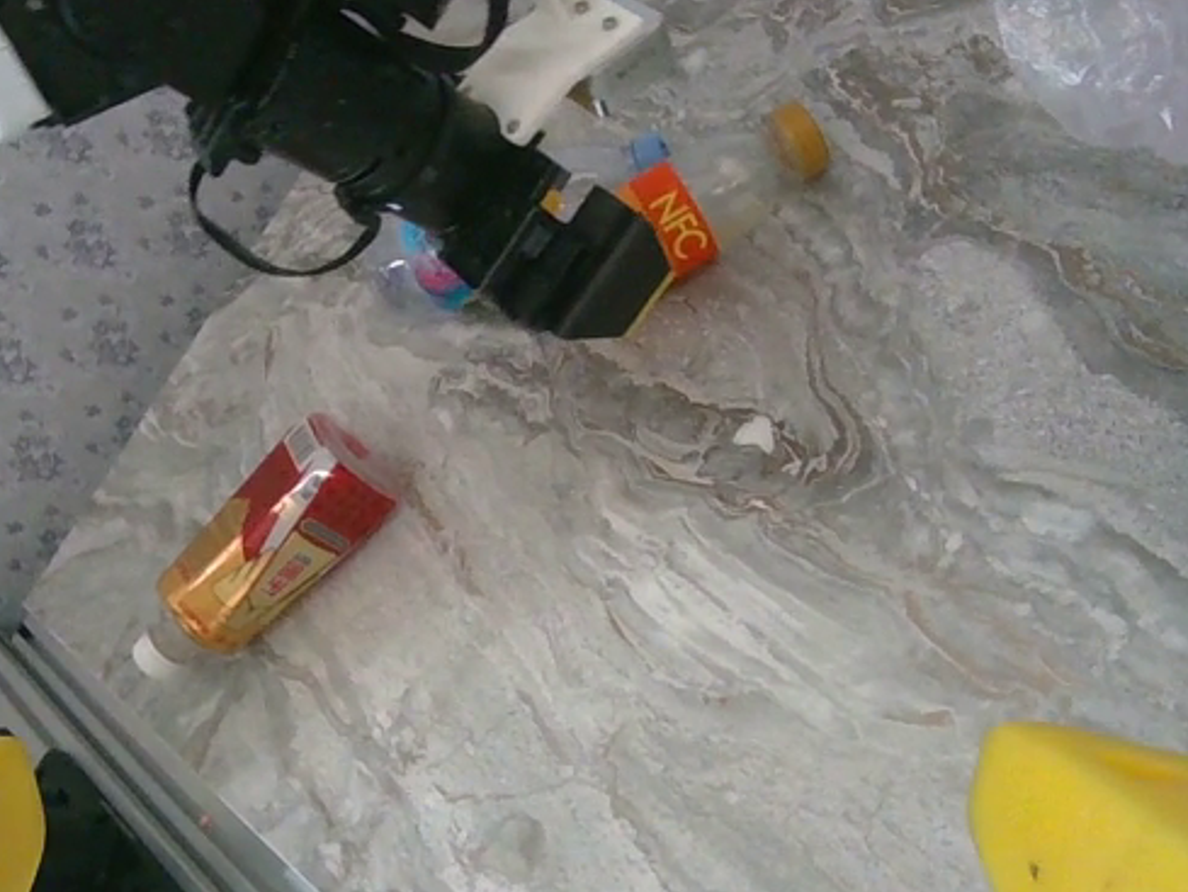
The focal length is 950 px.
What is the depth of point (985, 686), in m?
0.346
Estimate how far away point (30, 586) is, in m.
0.812
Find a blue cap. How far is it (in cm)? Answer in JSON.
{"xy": [647, 149], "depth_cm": 52.8}
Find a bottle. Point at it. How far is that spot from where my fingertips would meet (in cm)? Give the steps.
Where the fingertips would meet: pixel (507, 776), depth ≈ 9.3 cm
Bottle: pixel (317, 499), depth ≈ 52.0 cm
Forward = object depth - fingertip depth = 52.0 - 9.3 = 42.7 cm
Right of the fingertips ≈ -9.9 cm
Down from the fingertips ≈ 1.0 cm
Distance = sqrt(forward^2 + right^2 + down^2) = sqrt(42.7^2 + (-9.9)^2 + 1.0^2) = 43.8 cm
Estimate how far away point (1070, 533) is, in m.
0.355
